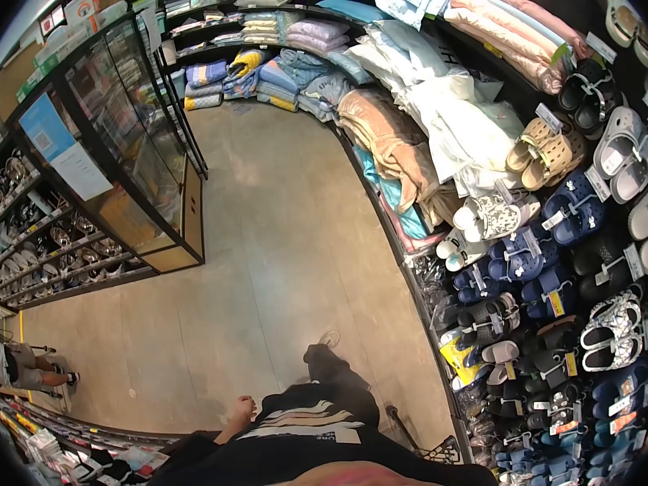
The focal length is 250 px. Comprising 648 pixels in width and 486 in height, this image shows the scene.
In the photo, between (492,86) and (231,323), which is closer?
(492,86)

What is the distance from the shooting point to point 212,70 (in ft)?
7.262

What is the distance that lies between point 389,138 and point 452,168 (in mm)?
701

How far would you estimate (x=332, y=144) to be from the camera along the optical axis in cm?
223.7

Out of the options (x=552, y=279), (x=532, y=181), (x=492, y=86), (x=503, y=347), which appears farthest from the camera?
(x=503, y=347)

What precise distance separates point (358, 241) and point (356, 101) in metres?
1.065

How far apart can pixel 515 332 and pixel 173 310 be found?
7.196 feet

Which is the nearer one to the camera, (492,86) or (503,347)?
(492,86)

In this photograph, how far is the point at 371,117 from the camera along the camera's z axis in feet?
5.013

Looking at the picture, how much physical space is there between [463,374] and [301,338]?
1102mm

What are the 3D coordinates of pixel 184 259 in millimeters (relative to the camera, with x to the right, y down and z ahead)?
(-945, 115, 1495)

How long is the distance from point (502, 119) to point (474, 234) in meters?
0.542

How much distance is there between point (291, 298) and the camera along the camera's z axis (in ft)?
5.366

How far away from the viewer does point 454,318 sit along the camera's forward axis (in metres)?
1.364

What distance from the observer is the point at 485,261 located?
1141 mm

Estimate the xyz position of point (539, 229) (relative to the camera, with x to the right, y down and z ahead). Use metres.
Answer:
(0.901, -0.049, 0.751)

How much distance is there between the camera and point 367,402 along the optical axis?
0.574 m

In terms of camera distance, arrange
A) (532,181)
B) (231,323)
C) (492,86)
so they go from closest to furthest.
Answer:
(532,181) → (492,86) → (231,323)

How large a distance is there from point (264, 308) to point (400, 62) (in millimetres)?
1696

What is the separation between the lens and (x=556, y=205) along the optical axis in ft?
1.933

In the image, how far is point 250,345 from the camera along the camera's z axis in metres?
1.476

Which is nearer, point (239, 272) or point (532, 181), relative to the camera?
point (532, 181)

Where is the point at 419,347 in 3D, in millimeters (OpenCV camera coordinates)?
(649, 715, 1502)
